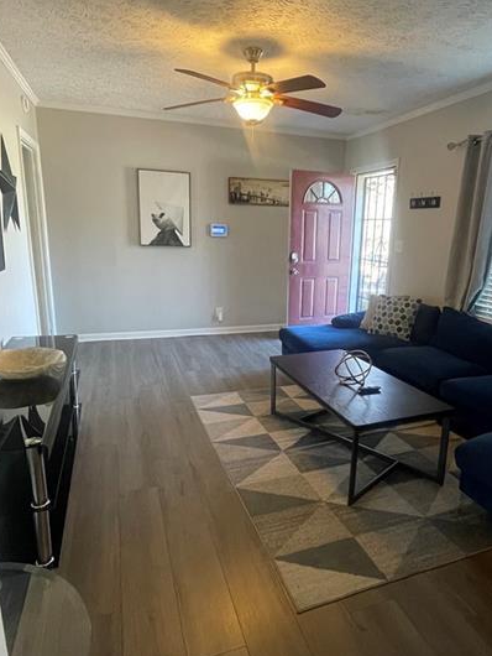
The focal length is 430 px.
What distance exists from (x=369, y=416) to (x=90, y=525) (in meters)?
1.49

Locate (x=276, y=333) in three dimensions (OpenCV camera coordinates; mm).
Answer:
(421, 81, 5652)

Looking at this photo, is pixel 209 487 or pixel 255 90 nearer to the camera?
pixel 209 487

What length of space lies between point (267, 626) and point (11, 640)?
0.83 meters

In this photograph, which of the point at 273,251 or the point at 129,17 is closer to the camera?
the point at 129,17

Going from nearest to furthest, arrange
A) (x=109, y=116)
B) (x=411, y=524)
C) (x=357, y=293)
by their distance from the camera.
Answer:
(x=411, y=524) → (x=109, y=116) → (x=357, y=293)

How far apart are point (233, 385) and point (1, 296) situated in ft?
6.24

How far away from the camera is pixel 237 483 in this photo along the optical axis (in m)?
2.43

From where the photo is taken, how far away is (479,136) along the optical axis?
3.41m

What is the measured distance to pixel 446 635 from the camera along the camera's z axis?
1478 millimetres

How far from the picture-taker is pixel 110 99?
4.46 metres

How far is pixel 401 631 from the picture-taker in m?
1.51

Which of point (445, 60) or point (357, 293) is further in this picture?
point (357, 293)

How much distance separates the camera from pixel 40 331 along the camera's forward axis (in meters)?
4.36

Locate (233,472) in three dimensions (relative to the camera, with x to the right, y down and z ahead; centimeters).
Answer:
(-7, 86, 255)

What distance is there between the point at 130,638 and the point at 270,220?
4.72 m

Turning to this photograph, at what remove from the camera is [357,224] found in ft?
18.2

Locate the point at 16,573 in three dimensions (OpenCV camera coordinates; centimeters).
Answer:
(-78, 85, 152)

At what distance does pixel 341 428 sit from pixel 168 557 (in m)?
1.58

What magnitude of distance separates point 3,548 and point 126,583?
0.52m

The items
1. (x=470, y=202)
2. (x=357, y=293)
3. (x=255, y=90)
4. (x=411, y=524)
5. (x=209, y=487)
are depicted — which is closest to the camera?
(x=411, y=524)

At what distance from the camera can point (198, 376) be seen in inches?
162

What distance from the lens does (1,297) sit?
2.96 meters
